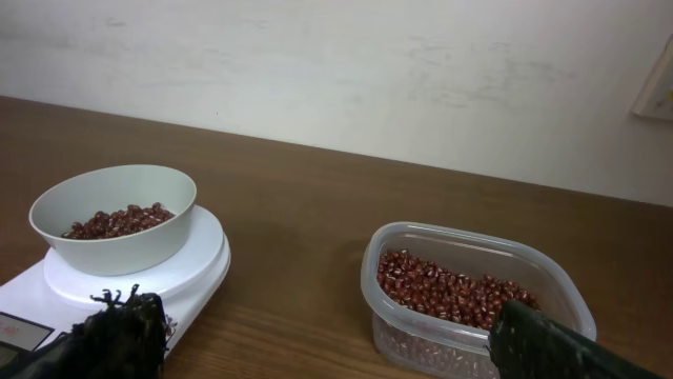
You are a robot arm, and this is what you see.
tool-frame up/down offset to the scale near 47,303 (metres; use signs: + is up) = -0.118
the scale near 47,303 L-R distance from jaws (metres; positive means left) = +0.221
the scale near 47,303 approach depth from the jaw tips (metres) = 0.127
